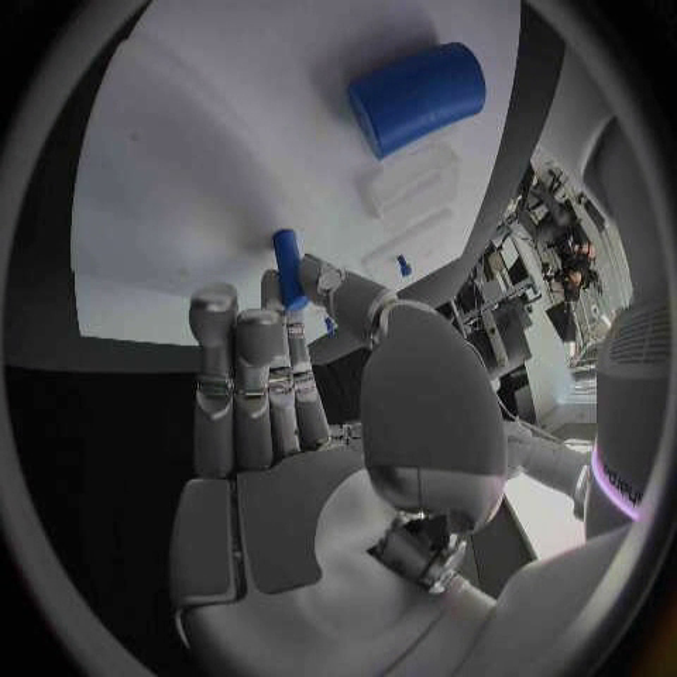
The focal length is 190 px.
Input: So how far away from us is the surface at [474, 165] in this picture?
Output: 0.115 m.
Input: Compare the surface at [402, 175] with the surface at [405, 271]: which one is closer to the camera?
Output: The surface at [402, 175].
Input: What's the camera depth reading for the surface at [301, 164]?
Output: 0.091 m.
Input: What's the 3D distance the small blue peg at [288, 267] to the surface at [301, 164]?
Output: 0.051 m.
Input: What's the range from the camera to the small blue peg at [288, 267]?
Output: 0.114 m.
